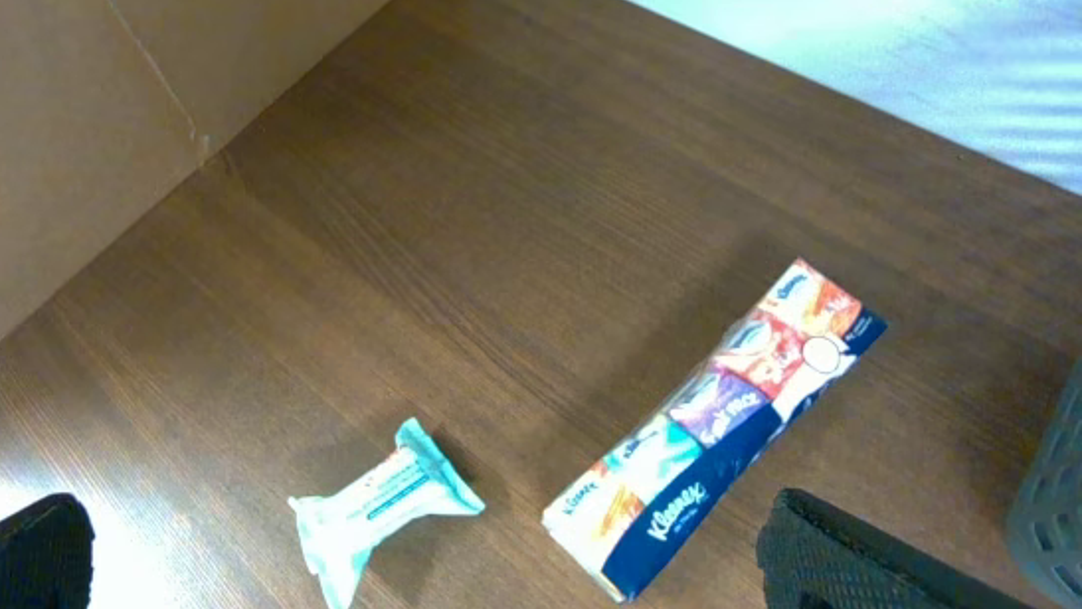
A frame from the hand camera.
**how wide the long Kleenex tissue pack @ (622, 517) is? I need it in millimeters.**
Maybe 62 mm.

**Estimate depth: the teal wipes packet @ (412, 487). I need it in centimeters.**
Looks like 43.7 cm.

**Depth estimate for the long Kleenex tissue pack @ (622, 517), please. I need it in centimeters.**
About 40.2 cm from the camera.

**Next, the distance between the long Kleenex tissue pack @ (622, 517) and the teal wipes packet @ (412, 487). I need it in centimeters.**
Best guess: 13.8 cm.

